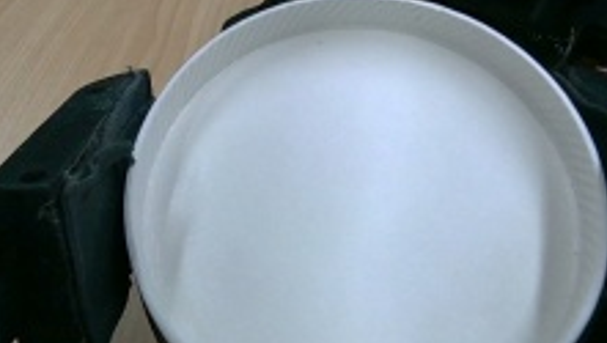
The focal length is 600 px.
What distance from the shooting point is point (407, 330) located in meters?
0.079

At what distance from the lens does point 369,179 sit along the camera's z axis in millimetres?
87

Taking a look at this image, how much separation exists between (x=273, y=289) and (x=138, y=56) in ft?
0.930

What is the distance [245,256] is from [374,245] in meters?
0.018

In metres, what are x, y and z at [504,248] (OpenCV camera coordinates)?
(0.028, 0.011, 0.083)

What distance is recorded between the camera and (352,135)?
8.9cm

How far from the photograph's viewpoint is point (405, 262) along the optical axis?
0.083 metres

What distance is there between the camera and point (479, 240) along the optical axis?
8.4 cm

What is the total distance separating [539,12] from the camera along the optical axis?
0.374ft

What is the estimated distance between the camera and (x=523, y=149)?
0.088 metres

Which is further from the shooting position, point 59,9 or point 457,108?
point 59,9

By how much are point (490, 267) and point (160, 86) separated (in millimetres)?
274

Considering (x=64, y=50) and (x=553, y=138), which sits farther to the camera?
(x=64, y=50)

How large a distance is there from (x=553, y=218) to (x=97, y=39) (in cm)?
31.1

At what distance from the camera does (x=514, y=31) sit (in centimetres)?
11.8

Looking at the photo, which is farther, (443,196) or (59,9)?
(59,9)

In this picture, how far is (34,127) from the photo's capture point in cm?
30.3

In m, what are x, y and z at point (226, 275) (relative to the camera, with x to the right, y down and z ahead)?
(-0.011, 0.014, 0.084)

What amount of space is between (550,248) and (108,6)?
1.093ft

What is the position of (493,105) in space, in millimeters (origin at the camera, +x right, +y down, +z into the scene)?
(29, -10, 91)

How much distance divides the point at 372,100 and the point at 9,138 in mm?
260
